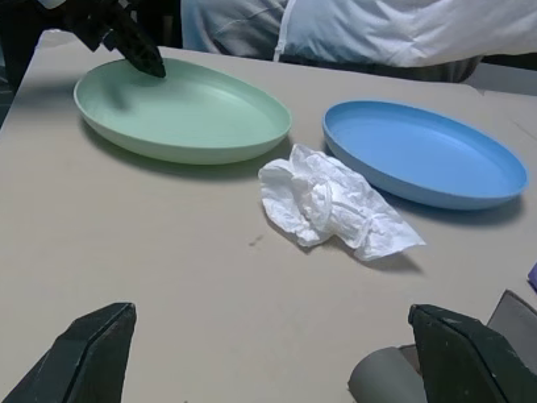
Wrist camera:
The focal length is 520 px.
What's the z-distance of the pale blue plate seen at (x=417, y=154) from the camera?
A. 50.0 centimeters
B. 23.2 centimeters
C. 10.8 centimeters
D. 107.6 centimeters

A. 50.0 centimeters

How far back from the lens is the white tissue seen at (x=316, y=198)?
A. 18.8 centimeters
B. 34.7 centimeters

B. 34.7 centimeters

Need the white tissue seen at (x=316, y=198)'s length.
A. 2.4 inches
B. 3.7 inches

B. 3.7 inches

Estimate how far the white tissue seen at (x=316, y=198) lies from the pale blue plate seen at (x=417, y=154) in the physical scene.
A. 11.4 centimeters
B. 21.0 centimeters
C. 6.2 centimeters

B. 21.0 centimeters

